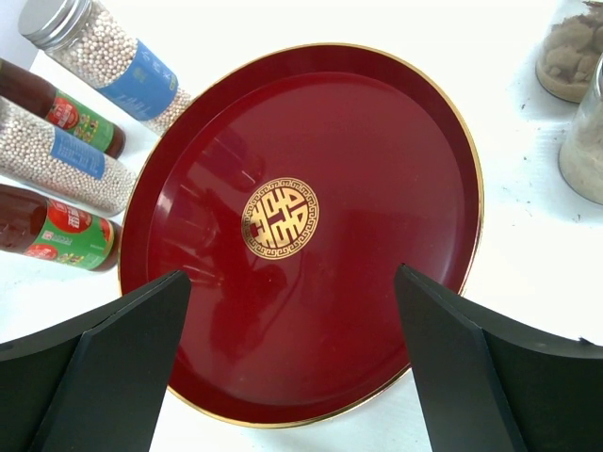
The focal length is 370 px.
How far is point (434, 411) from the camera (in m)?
0.10
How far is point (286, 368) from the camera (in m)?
0.26
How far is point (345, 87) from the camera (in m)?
0.31
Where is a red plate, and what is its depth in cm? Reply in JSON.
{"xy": [321, 169], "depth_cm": 29.8}
